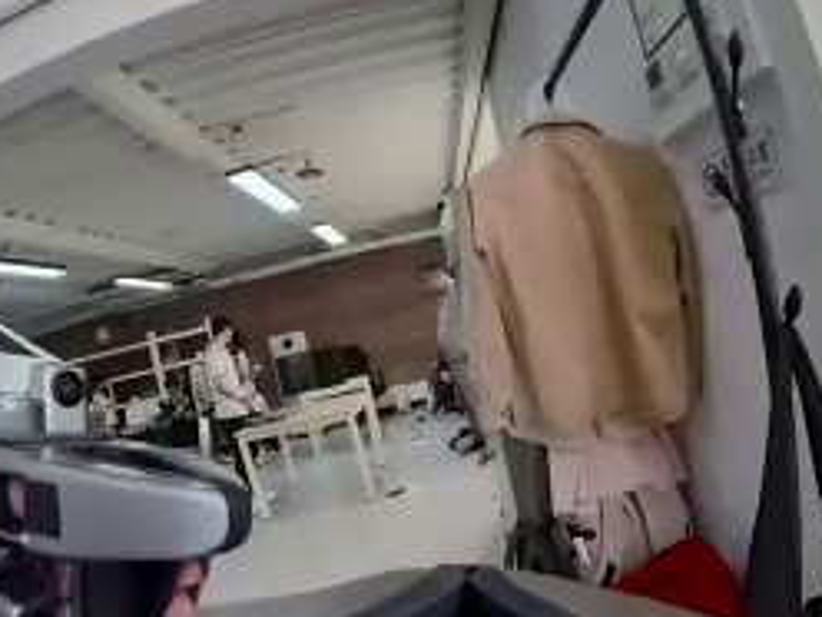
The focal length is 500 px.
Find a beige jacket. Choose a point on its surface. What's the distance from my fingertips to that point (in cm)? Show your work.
Where the fingertips would meet: pixel (451, 561), depth ~ 10.7 cm
Beige jacket: pixel (581, 257), depth ~ 115.5 cm
Forward = object depth - fingertip depth = 115.5 - 10.7 = 104.8 cm
Right of the fingertips ~ 23.9 cm
Down from the fingertips ~ -21.3 cm
Straight-line distance = sqrt(forward**2 + right**2 + down**2) = sqrt(104.8**2 + 23.9**2 + (-21.3)**2) = 109.6 cm
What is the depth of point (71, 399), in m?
0.20
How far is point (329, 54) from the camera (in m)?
2.68
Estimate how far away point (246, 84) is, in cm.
274.2
